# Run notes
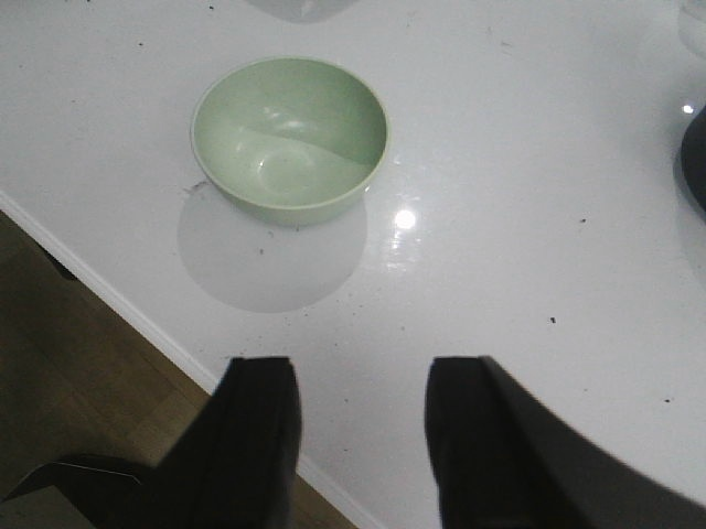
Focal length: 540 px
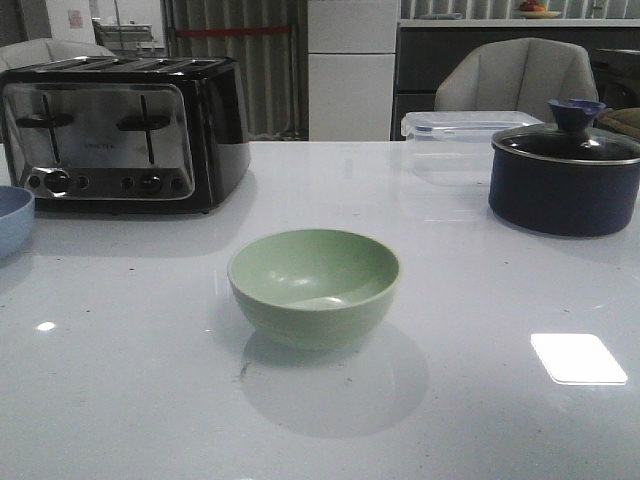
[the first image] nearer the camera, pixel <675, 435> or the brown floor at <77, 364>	pixel <675, 435>
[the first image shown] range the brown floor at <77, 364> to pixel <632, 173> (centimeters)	111.3
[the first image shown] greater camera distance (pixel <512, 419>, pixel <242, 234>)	pixel <242, 234>
